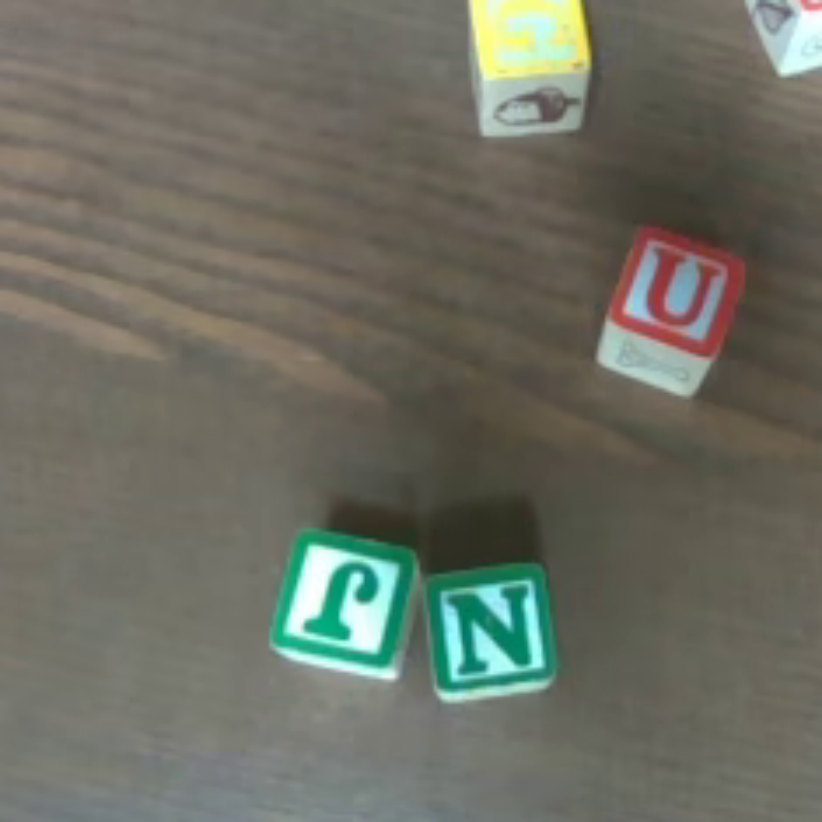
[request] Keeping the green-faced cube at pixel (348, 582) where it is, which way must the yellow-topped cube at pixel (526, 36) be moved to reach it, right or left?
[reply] Left.
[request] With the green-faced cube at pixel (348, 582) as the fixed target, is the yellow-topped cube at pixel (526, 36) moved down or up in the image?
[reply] Down.
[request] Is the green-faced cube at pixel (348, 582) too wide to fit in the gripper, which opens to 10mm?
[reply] Yes.
